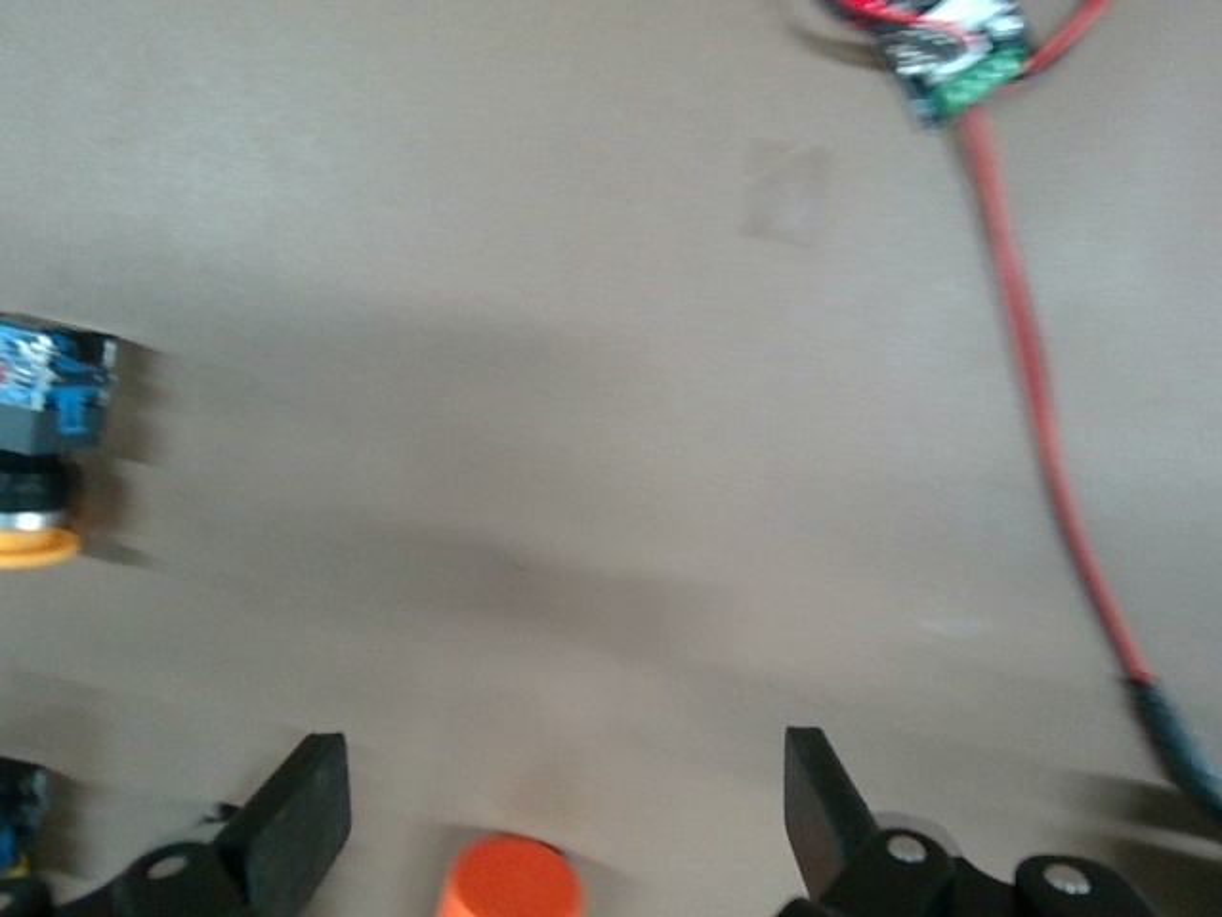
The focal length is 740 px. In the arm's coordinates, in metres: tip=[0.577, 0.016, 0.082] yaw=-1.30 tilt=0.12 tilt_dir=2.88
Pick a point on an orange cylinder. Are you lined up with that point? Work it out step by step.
Orange cylinder: at (506, 877)
Where the gripper would land: (603, 596)
Error right in the image ≈ -0.033 m
Error up in the image ≈ -0.094 m
Image right, in the arm's axes = (cos(yaw), sin(yaw)) = (cos(-1.30), sin(-1.30)) = (0.267, -0.964)
Image up, in the arm's axes = (-sin(yaw), cos(yaw)) = (0.964, 0.267)
Move = error right * image right + error up * image up = -0.033 * (0.267, -0.964) + (-0.094) * (0.964, 0.267) = (-0.099, 0.007) m
Target = tip + move = (0.577, 0.016) + (-0.099, 0.007) = (0.478, 0.023) m
Distance to move = sqrt((-0.099)^2 + 0.007^2) = 0.099 m
Lined up (within 0.02 m)? 0.099 >= 0.02, so no
